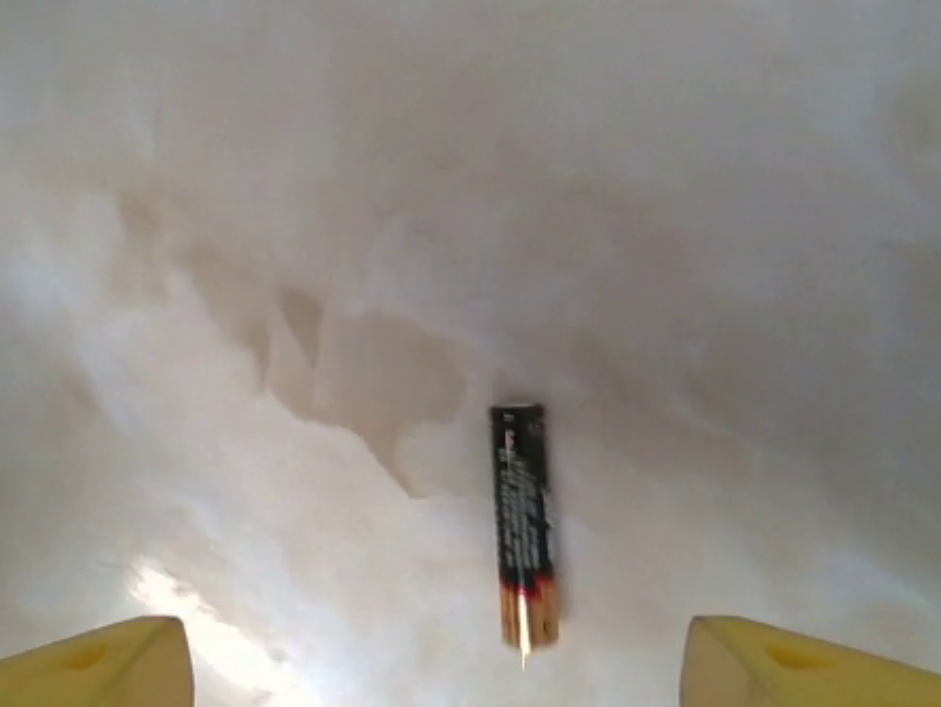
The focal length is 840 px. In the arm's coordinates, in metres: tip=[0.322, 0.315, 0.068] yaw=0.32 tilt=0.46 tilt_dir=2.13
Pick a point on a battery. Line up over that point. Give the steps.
Battery: pixel (529, 600)
Where the gripper would land: (475, 529)
Error right in the image ≈ 0.010 m
Error up in the image ≈ -0.013 m
Image right, in the arm's axes = (cos(yaw), sin(yaw)) = (cos(0.32), sin(0.32)) = (0.949, 0.315)
Image up, in the arm's axes = (-sin(yaw), cos(yaw)) = (-0.315, 0.949)
Move = error right × image right + error up × image up = 0.010 × (0.949, 0.315) + (-0.013) × (-0.315, 0.949) = (0.014, -0.009) m
New position = tip + move = (0.322, 0.315) + (0.014, -0.009) = (0.336, 0.306) m
Distance to move = √(0.014² + (-0.009)²) = 0.017 m
Lined up to begin with (within 0.02 m)? 0.017 < 0.02, so yes
